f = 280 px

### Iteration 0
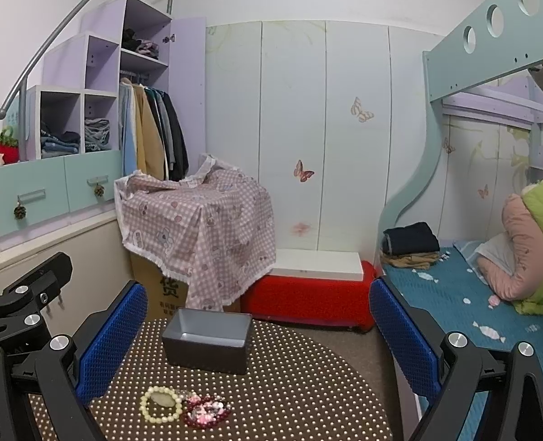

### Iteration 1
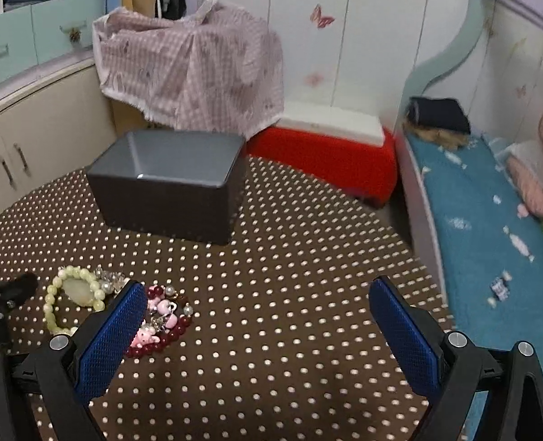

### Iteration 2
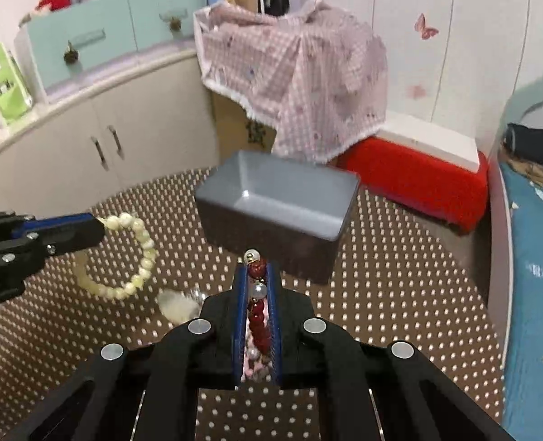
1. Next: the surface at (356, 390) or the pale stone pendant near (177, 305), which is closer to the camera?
the surface at (356, 390)
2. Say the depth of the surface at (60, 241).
0.12 meters
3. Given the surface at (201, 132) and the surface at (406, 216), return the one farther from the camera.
the surface at (201, 132)
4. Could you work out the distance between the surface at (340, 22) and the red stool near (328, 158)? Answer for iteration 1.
0.73 meters
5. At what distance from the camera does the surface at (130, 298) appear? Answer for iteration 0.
0.10 meters
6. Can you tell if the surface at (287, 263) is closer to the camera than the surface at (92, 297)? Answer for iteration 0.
no
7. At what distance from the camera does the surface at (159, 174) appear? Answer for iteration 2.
1.03 meters
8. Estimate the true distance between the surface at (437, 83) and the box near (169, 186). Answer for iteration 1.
1.52 meters
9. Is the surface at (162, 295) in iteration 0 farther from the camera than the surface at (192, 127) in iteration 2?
yes
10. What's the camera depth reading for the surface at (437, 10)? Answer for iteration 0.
1.19 meters
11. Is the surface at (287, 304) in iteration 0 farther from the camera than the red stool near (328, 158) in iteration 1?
yes
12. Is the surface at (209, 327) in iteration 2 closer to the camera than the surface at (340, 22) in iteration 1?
yes
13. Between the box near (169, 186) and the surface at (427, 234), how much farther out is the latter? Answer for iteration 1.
0.57 meters
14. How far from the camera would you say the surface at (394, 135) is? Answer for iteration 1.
1.42 meters
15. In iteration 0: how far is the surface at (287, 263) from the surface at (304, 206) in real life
0.38 meters
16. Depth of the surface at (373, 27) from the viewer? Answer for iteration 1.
1.10 meters
